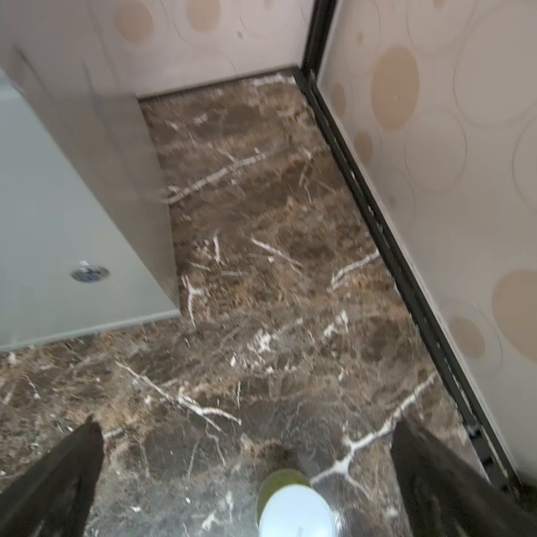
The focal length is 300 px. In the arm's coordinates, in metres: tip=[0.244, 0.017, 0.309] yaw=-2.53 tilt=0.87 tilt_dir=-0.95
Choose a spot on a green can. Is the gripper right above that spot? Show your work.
Green can: at (295, 507)
Where the gripper would land: (247, 410)
Error right in the image ≈ 0.045 m
Error up in the image ≈ -0.078 m
Image right, in the arm's axes = (cos(yaw), sin(yaw)) = (cos(-2.53), sin(-2.53)) = (-0.819, -0.574)
Image up, in the arm's axes = (-sin(yaw), cos(yaw)) = (0.574, -0.819)
Move = error right × image right + error up × image up = 0.045 × (-0.819, -0.574) + (-0.078) × (0.574, -0.819) = (-0.082, 0.038) m
Target = tip + move = (0.244, 0.017) + (-0.082, 0.038) = (0.162, 0.055) m
Length of the move = √((-0.082)² + 0.038²) = 0.090 m
Lined up (within 0.02 m)? 0.090 ≥ 0.02, so no
